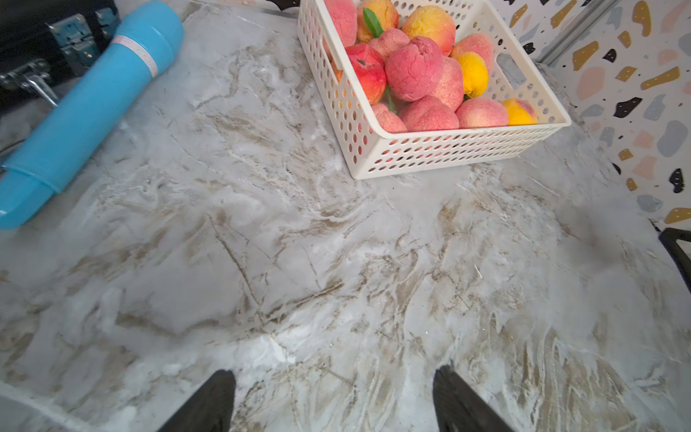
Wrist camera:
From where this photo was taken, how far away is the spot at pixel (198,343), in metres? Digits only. 0.193
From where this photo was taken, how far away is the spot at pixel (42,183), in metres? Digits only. 0.181
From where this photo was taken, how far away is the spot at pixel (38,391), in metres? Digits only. 0.152
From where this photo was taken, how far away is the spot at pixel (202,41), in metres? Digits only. 0.317
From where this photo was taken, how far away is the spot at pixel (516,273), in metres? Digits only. 0.348
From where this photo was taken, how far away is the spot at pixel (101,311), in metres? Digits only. 0.179
